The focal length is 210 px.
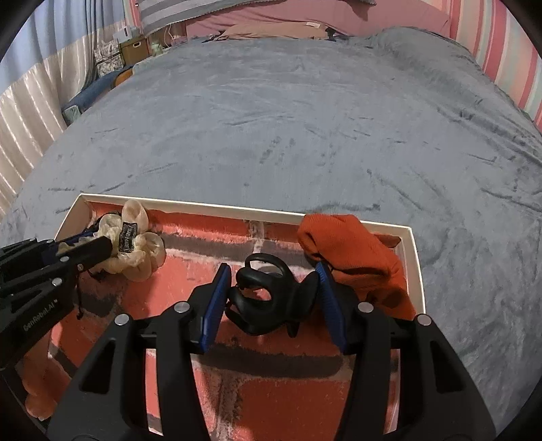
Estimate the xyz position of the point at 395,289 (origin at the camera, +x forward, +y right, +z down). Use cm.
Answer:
(8.5, 6.1, 3.6)

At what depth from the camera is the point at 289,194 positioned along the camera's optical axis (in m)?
0.195

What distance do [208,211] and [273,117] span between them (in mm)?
190

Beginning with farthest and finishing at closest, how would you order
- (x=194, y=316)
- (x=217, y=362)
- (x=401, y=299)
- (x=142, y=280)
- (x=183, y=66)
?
(x=183, y=66) → (x=142, y=280) → (x=217, y=362) → (x=401, y=299) → (x=194, y=316)

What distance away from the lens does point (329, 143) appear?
0.793 ft

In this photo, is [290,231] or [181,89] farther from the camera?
[181,89]

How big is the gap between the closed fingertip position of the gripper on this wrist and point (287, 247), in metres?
0.039

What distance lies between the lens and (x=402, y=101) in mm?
344

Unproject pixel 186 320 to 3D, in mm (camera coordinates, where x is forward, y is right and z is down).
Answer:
(66, -31, 39)

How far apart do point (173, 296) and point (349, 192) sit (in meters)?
0.183

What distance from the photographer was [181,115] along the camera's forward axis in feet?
1.005

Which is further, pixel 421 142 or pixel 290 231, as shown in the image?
pixel 421 142

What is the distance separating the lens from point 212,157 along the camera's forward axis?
0.230m

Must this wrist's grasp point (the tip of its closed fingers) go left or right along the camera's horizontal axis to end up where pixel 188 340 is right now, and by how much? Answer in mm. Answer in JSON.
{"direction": "left", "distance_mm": 29}

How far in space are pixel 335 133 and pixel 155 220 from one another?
23.7 cm

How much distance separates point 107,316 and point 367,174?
0.295m

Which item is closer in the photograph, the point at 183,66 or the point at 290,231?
the point at 290,231

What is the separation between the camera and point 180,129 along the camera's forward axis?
0.278 m

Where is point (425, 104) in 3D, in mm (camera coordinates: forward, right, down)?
(344, 371, -266)

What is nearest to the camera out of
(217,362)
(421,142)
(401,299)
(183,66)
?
(401,299)

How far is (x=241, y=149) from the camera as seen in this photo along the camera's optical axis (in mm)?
235

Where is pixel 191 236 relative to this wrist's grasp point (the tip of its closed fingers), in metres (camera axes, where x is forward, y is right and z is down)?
(0.042, -0.070, -0.019)

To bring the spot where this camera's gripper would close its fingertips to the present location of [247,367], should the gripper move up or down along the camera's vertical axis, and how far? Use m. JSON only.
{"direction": "down", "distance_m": 0.065}

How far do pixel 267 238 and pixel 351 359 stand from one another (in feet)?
0.374

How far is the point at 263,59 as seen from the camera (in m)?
0.504

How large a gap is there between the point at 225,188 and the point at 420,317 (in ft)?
0.620

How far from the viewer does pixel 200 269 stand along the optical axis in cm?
15.5
